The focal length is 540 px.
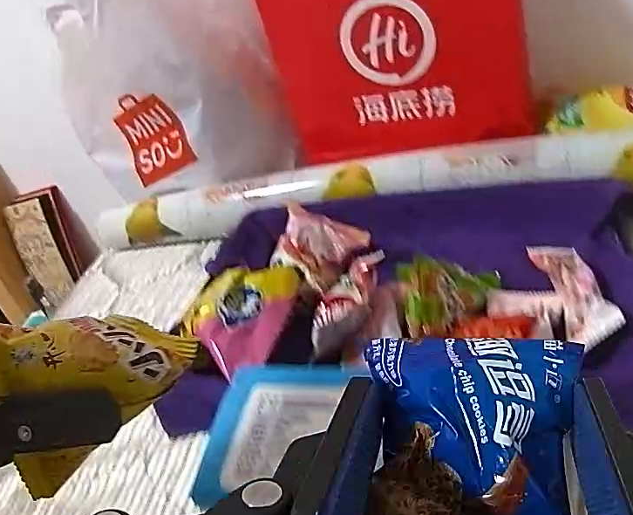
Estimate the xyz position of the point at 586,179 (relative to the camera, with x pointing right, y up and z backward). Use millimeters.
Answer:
(213, 64, -387)

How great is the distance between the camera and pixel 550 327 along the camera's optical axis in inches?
11.82

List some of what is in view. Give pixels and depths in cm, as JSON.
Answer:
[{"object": "blue chocolate chip cookie packet", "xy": [479, 438], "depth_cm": 10.0}, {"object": "blue box", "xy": [266, 421], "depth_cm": 27.3}]

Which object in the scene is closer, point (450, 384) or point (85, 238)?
point (450, 384)

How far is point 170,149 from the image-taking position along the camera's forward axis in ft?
1.820

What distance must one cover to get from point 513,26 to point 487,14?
24 mm

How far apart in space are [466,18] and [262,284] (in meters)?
0.267

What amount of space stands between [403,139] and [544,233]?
172 mm

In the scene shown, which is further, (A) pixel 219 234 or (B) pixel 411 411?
(A) pixel 219 234

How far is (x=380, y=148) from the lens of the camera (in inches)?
20.19

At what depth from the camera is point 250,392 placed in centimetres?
29.4

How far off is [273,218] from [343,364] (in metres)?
0.198

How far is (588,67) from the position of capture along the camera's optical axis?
1.619 ft

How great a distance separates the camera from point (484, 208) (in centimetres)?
42.2

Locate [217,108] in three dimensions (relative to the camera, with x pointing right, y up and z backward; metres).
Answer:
(-0.104, 0.144, -0.519)

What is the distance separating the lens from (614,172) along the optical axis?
0.378m

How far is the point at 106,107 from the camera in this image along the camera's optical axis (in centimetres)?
55.0

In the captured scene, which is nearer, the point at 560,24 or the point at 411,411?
the point at 411,411
